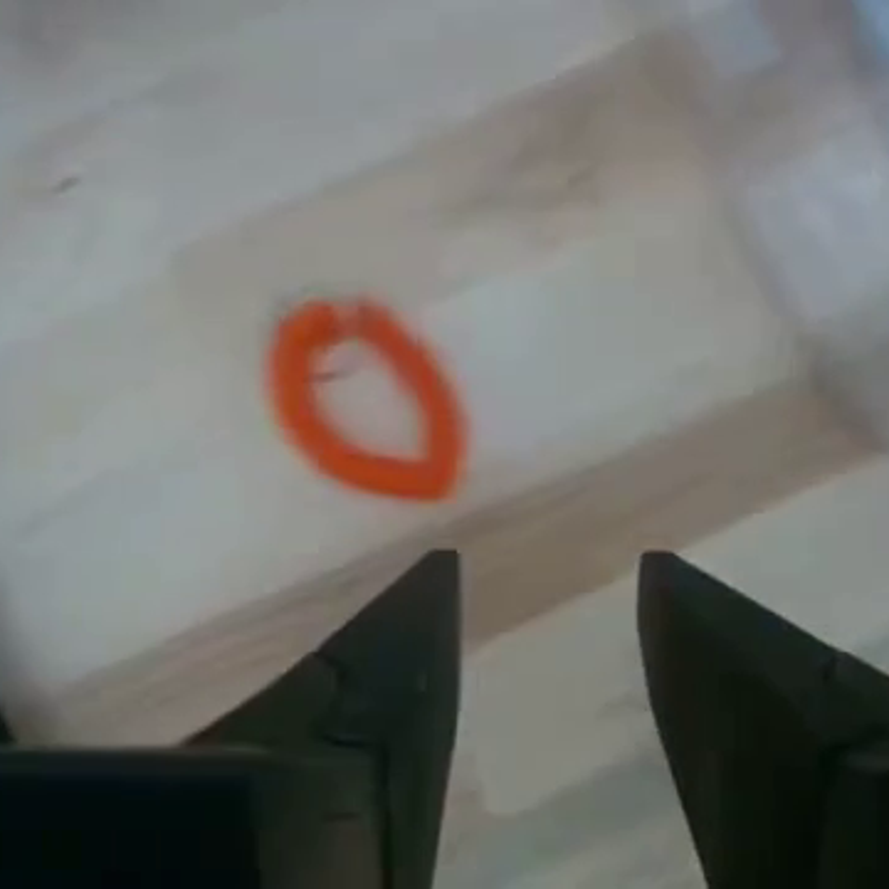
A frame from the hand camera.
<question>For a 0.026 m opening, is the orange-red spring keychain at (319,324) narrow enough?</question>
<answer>nope</answer>
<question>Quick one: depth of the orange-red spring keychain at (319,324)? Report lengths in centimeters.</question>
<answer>22.2 cm</answer>
